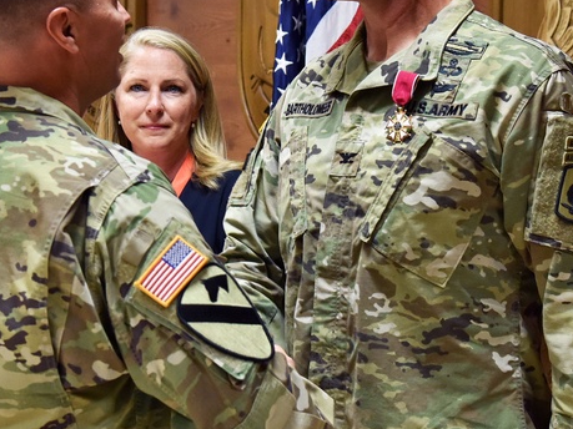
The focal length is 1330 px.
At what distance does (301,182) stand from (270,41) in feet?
7.28

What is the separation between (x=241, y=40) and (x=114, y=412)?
9.09 ft

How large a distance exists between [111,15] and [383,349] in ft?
1.90

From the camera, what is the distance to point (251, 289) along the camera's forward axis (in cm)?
196

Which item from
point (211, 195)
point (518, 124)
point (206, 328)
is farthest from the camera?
point (211, 195)

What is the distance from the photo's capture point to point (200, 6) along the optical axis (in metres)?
4.41

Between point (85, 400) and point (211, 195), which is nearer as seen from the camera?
point (85, 400)

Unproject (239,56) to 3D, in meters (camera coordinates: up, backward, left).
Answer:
(0.50, -4.19, 0.15)

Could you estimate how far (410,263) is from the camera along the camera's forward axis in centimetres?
177

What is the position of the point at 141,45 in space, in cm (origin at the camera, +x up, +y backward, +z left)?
(35, -276, 30)

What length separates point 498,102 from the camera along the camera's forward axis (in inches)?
68.9

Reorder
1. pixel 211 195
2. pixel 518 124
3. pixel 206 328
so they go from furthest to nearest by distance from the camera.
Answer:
1. pixel 211 195
2. pixel 518 124
3. pixel 206 328

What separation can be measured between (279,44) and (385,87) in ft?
5.91

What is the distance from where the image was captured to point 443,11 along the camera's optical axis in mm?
1849

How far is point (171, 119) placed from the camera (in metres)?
2.72

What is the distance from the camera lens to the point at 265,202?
6.57 feet

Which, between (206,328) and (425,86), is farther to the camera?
(425,86)

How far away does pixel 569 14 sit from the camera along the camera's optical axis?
9.66 ft

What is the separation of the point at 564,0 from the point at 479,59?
49.8 inches

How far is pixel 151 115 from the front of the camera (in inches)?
107

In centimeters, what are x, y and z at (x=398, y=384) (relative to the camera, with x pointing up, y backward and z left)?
(-23, -178, -15)

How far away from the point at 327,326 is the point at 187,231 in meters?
0.44
